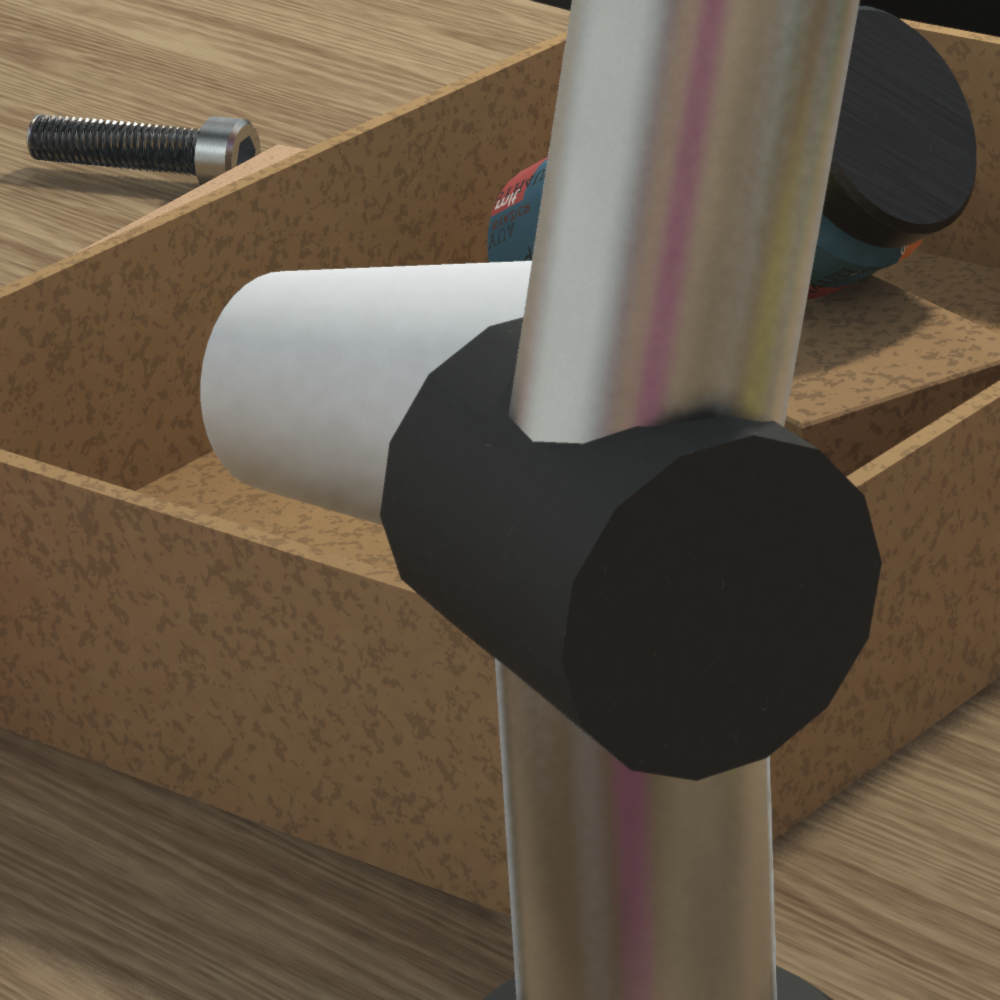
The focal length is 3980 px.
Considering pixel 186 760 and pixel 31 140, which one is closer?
pixel 186 760

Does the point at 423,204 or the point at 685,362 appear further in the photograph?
the point at 423,204

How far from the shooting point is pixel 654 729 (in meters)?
0.701

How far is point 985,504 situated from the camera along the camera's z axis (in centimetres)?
95.4

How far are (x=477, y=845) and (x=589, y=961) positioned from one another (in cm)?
14.8

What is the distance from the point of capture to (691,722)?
2.313 feet

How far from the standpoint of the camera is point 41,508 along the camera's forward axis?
0.942 m

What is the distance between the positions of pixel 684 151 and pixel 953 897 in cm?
26.5

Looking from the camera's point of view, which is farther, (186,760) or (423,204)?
(423,204)

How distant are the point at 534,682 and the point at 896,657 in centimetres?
24.7

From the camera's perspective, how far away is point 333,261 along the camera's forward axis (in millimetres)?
1143

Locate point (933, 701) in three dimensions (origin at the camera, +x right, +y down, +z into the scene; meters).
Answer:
(0.104, 0.048, 0.956)

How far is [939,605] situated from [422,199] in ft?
0.917

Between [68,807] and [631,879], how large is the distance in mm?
251

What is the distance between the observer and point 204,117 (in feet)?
4.557

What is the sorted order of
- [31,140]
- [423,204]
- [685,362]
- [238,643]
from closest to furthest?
[685,362]
[238,643]
[423,204]
[31,140]

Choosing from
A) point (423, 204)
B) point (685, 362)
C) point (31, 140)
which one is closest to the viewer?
point (685, 362)

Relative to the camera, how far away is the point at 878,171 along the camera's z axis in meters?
1.033

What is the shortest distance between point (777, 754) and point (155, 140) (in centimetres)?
48.4

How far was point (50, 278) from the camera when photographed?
105.3cm

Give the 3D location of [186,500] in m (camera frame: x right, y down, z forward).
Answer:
(-0.086, 0.000, 1.092)

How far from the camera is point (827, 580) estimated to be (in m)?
0.708

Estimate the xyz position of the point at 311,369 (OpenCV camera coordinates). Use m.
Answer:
(-0.044, -0.031, 0.933)
